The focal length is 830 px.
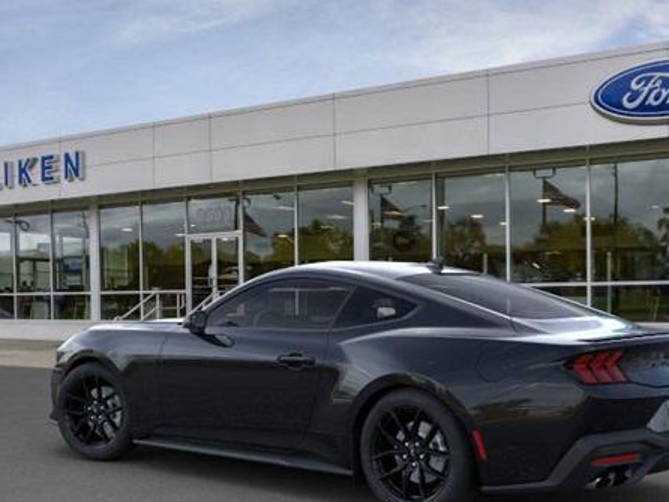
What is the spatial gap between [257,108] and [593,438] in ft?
46.6

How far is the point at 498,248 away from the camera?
15.6 m

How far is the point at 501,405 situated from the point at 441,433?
393 millimetres

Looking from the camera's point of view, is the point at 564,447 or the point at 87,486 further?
the point at 87,486

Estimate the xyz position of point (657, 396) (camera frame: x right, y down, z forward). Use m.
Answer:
(1.67, 0.75, 4.23)

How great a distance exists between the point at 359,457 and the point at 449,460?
2.10 ft

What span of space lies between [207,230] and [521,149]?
7927mm

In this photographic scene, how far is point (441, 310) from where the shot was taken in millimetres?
4725

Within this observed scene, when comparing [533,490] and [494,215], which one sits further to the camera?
[494,215]

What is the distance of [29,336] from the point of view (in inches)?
873

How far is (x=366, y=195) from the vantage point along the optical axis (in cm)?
1713

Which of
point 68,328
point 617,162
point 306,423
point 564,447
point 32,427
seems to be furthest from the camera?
point 68,328

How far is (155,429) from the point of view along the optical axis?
5.76 meters

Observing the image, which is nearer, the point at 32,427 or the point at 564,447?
the point at 564,447

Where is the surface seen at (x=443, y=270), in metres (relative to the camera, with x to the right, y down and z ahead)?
(0.73, 0.13, 5.53)

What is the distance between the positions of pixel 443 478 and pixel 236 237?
14803 mm

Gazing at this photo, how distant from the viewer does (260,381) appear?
5.19 metres

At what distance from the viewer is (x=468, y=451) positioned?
4280mm

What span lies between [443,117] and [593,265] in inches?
150

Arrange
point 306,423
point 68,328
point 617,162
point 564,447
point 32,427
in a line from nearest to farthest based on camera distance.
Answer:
point 564,447, point 306,423, point 32,427, point 617,162, point 68,328

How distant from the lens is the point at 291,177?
1797cm

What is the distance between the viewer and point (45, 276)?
72.9 ft

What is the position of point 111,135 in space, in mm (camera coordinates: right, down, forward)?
(-5230, -2705, 19648)
